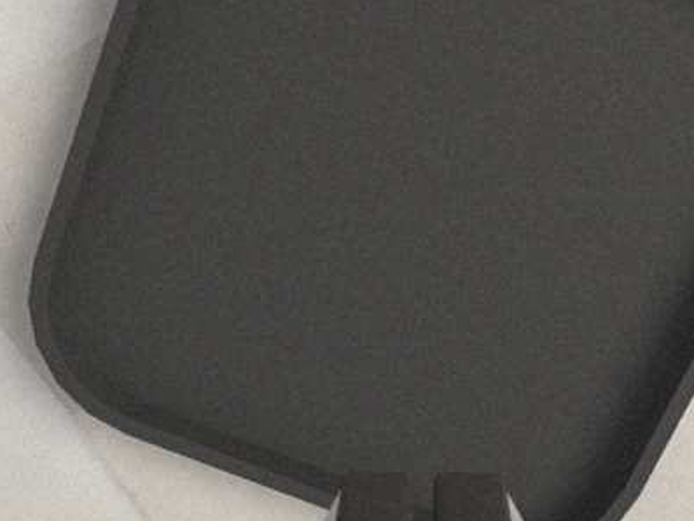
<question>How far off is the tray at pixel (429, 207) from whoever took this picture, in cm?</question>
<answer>28.3 centimeters</answer>
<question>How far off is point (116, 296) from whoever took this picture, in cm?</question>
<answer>29.8 centimeters</answer>
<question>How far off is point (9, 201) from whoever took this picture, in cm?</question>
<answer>29.6 centimeters</answer>
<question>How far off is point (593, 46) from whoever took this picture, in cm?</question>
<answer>26.7 centimeters</answer>
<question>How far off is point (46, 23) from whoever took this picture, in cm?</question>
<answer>28.2 centimeters</answer>
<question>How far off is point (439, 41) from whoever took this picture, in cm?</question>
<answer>27.0 centimeters</answer>
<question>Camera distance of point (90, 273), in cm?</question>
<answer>29.7 centimeters</answer>
